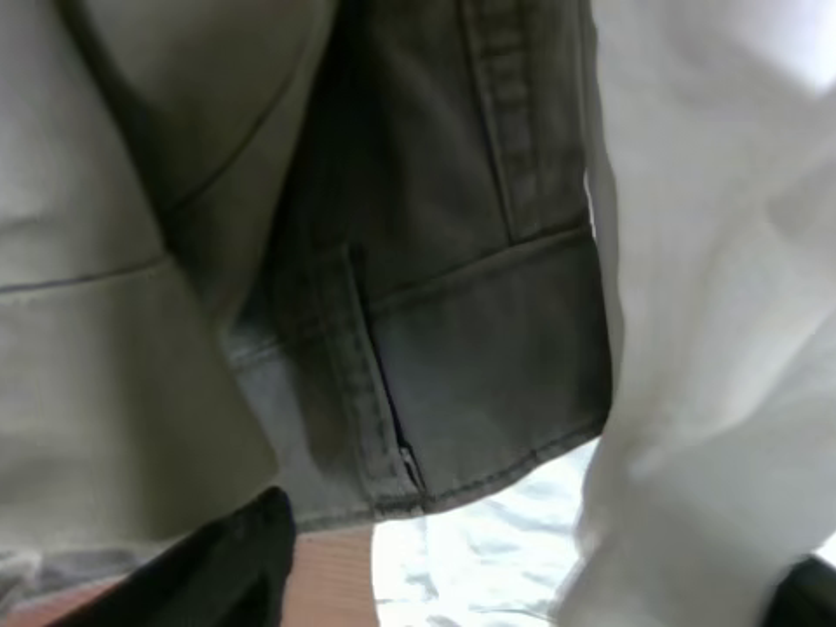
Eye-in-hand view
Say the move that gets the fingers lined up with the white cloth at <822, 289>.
9 cm to the right, then 1 cm up
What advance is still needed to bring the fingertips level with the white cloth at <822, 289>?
approximately 7 cm
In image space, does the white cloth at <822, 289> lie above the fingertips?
yes
